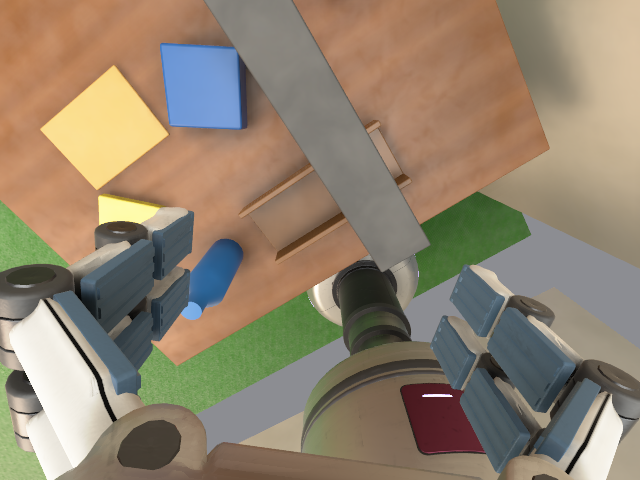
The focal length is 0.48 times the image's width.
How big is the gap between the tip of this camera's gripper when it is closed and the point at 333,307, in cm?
86.1

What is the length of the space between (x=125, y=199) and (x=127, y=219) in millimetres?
29

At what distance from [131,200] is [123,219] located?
31 millimetres

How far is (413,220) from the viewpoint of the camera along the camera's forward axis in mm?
322

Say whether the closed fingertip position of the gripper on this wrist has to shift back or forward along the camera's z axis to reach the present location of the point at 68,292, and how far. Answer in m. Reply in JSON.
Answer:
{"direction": "back", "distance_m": 0.076}

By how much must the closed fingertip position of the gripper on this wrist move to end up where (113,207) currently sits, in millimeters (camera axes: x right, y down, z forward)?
(-295, -67, 304)

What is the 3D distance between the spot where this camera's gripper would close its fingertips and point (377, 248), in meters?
0.195

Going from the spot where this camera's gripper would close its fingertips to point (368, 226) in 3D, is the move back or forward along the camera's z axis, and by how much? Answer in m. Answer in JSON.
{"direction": "forward", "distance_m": 0.176}

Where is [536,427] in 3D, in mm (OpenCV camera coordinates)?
(70, 60, 102)

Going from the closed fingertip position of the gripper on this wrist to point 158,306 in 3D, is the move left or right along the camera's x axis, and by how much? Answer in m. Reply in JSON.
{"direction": "left", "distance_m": 0.062}

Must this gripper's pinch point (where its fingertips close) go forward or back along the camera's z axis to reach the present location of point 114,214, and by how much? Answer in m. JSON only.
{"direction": "forward", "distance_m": 0.307}

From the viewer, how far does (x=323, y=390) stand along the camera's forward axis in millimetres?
483

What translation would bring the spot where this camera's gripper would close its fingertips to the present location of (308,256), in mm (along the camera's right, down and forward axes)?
(-19, 5, 353)

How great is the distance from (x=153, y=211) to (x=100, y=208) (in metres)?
0.074

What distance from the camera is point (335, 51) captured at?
397 mm

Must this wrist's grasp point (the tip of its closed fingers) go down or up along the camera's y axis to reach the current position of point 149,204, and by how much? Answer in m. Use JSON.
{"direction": "up", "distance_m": 0.072}

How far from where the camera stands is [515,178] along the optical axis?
0.827 meters

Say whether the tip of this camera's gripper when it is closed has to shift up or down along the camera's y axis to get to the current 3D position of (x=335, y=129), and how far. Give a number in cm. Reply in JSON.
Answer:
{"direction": "up", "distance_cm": 12.1}

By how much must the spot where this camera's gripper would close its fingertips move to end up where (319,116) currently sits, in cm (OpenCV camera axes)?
(-0.2, -13.2, 13.7)

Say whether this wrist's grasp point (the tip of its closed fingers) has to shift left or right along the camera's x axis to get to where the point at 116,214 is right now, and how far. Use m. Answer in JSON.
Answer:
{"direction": "left", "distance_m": 0.294}
